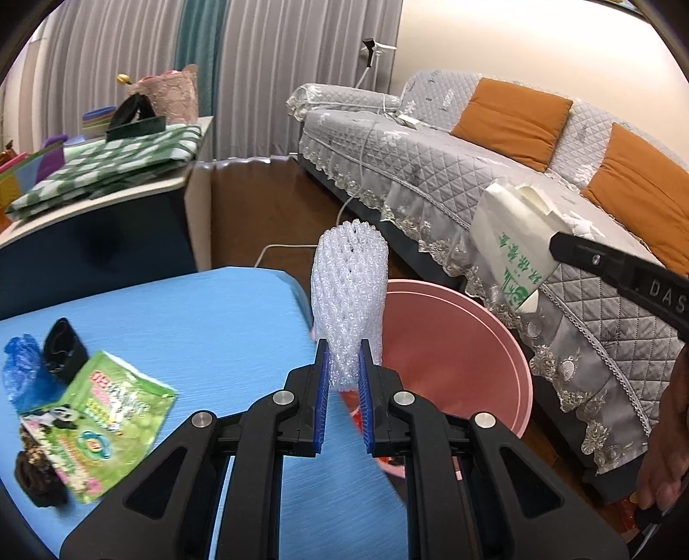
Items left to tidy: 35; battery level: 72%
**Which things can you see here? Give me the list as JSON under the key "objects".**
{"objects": ["gripper", "bubble wrap", "pink tub", "blue table", "green packet", "blue crumpled plastic", "sofa with quilted grey cover", "orange cushions", "white paper bag with green print", "green and white checked cloth", "curtains", "hand"]}

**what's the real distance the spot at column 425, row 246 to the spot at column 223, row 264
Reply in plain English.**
Just about 58.4 cm.

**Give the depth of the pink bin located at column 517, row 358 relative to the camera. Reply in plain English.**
I'd say 25.6 cm.

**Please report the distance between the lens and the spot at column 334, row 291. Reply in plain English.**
Depth: 12.4 cm.

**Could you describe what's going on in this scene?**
A black gripper is holding a piece of bubble wrap near the edge of a blue table, with a round pink tub just beyond it. A green packet and some crumpled items lie on the table, and a hand is visible at the right edge. Behind are a sofa with a quilted grey cover and orange cushions, a cabinet with a checked cloth on it, and long curtains.

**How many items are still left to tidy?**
35 items

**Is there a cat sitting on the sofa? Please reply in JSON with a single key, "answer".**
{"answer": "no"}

